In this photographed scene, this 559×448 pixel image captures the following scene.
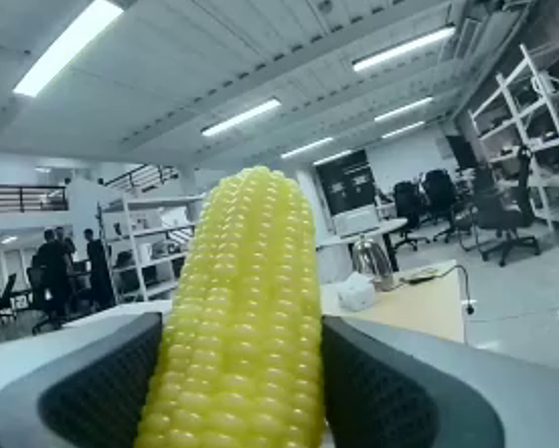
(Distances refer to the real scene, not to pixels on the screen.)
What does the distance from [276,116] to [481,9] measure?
131.83 inches

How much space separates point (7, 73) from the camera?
182.7 cm

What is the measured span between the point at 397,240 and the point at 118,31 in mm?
5526

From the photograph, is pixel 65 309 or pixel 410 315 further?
pixel 65 309

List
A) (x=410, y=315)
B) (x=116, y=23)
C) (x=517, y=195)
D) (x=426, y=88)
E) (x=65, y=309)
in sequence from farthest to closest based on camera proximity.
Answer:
(x=426, y=88) > (x=65, y=309) > (x=517, y=195) > (x=116, y=23) > (x=410, y=315)

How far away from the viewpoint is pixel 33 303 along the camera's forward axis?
3893mm

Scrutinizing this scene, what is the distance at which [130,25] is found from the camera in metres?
1.917

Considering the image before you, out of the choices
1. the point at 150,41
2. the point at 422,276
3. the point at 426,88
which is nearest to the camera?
the point at 422,276

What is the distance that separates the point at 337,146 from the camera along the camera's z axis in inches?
226.64

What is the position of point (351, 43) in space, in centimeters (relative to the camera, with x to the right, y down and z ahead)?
(81.4, -188.3, 288.5)

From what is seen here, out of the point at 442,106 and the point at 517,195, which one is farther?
the point at 442,106

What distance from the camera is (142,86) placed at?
9.469 ft

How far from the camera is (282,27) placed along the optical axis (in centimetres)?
261.1

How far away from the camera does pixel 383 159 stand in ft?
19.763

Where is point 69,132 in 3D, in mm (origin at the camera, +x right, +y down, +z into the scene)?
(-2745, -1129, 3316)

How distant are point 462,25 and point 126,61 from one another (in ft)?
13.050

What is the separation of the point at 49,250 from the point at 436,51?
6.958 metres

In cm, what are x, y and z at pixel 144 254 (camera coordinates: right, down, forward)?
(-177.6, 44.4, 385.2)

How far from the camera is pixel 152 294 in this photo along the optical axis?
3.784 m

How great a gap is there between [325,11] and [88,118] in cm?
300.3

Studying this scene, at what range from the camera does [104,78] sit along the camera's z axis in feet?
8.141

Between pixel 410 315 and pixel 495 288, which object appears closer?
pixel 410 315

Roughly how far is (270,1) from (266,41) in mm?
600
